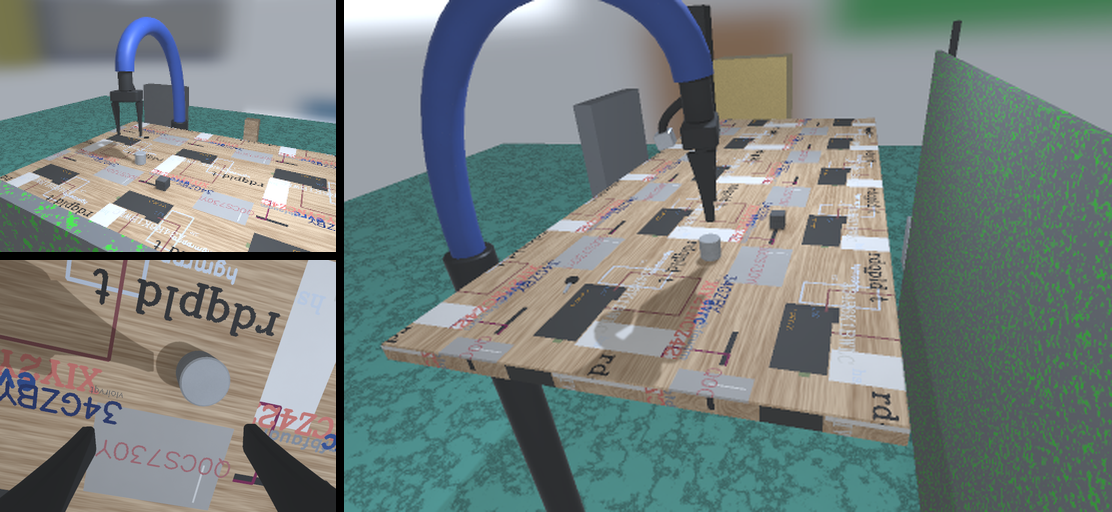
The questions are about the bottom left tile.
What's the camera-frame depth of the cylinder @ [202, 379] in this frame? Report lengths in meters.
About 0.182 meters
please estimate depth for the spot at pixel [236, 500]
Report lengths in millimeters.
About 260 millimeters
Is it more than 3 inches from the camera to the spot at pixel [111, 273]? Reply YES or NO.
YES
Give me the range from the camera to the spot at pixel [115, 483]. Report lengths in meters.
About 0.247 meters
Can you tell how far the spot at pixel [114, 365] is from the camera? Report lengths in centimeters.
About 21.5 centimeters
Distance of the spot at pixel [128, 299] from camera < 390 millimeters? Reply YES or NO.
YES
